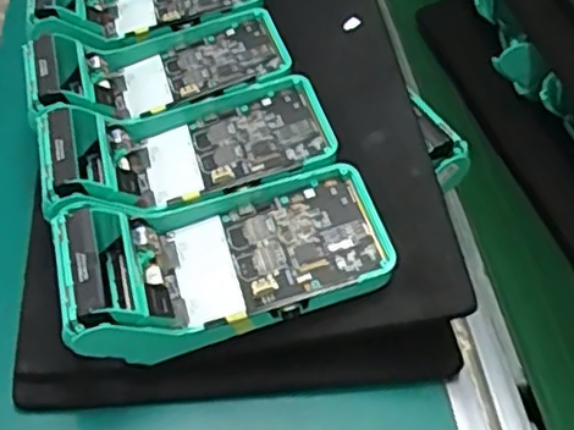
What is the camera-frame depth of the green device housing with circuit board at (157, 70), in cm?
50.4
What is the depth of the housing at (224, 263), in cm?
39.9
